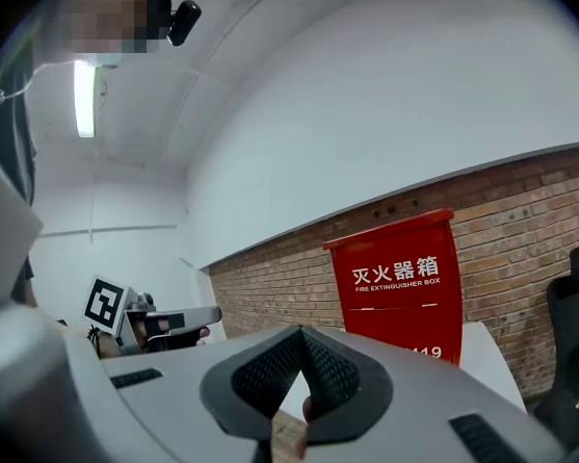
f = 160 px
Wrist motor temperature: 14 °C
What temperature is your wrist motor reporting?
My wrist motor is reporting 14 °C.

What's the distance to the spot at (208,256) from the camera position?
1.821m

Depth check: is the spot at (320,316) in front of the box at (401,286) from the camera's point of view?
No

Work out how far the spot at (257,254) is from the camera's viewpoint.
1.400m

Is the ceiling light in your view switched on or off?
On

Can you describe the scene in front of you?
I'm looking across a white tabletop in a room with white upper walls and exposed brick below. A red fire extinguisher box stands ahead to the right, and dark gripper fingers are at the bottom of my view. On the left there's a device with a black-and-white square marker on it.

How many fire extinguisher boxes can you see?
Just one

